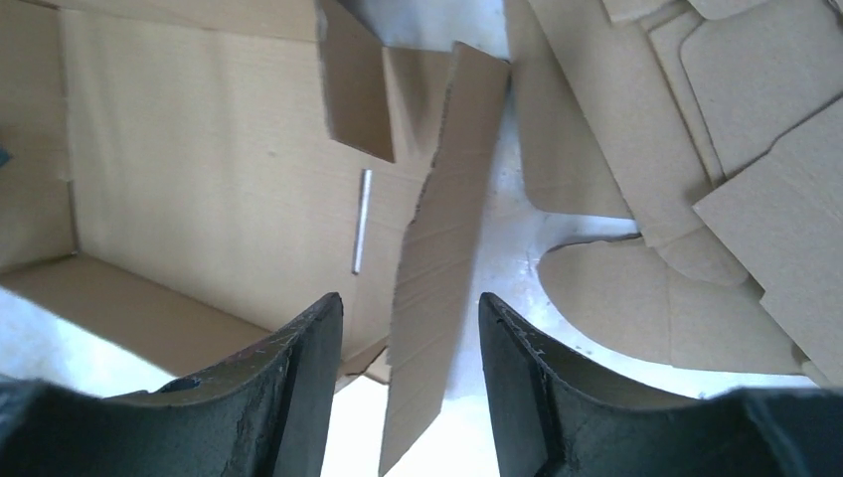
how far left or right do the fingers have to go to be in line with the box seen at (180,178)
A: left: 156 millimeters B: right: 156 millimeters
A: left: 156 millimeters
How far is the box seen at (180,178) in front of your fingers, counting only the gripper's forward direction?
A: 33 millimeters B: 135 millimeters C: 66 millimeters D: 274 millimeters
B: 135 millimeters
